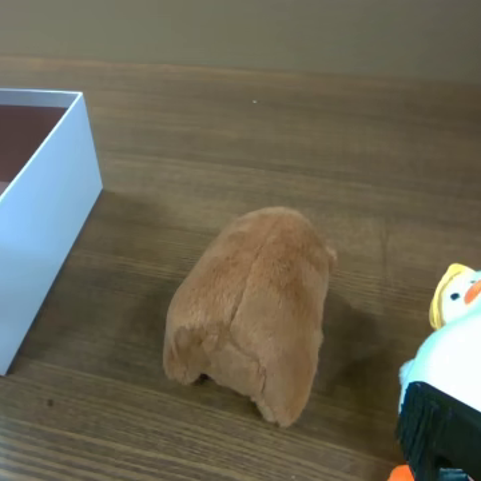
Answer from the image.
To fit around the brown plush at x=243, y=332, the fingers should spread 0.071 m.
